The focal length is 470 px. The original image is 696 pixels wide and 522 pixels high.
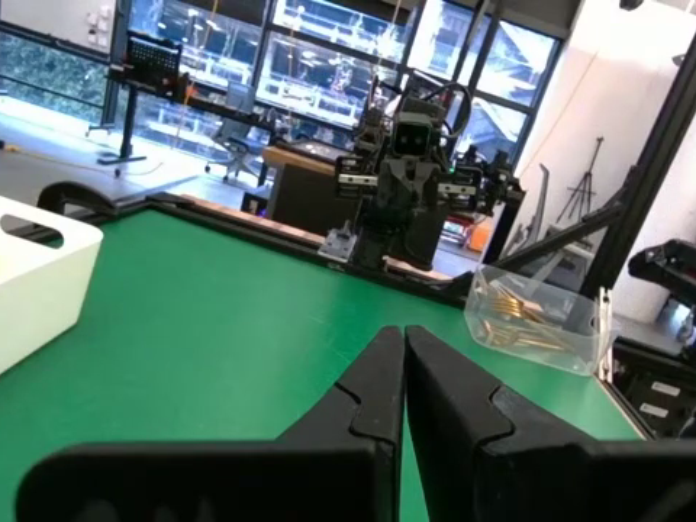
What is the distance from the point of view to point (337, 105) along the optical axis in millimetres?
4749

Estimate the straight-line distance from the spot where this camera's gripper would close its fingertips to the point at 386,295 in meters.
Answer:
0.617

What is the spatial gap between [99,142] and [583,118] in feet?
16.474

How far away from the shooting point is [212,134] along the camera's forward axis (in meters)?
4.766

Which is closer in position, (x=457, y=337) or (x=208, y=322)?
(x=208, y=322)

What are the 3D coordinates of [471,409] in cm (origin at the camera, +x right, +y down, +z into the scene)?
(1.8, 2.1, 6.6)

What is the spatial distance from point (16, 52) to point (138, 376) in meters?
5.702

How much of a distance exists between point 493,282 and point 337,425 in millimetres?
692

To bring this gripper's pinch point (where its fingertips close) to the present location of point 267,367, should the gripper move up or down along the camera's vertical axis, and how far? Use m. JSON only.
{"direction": "down", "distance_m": 0.080}

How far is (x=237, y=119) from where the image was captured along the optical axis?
447.6 centimetres

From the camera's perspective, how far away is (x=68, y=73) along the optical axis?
185.69 inches

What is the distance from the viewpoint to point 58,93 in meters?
4.760

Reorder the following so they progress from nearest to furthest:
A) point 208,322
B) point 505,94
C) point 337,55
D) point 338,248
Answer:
point 208,322
point 338,248
point 337,55
point 505,94

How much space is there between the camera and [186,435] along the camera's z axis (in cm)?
33.1

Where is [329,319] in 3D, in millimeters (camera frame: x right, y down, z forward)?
(-22, 73, 584)

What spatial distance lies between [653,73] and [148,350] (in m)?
5.796

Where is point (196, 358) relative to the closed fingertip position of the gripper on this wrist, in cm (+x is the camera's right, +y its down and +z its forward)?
(-14.8, 6.7, 31.2)

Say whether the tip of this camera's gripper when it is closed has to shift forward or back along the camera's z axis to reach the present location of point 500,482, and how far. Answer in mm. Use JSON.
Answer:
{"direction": "back", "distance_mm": 57}

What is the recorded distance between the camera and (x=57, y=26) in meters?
4.631

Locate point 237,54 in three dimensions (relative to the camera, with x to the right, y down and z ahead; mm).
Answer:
(-1086, -2028, 4642)

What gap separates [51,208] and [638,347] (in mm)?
943

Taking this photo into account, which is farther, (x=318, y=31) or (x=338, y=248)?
(x=318, y=31)

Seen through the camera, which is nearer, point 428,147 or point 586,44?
point 428,147

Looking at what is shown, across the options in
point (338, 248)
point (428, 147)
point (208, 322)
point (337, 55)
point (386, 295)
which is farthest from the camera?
point (337, 55)

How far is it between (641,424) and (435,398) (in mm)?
614

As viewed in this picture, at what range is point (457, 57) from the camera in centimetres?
483.2

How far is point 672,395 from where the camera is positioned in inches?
30.04
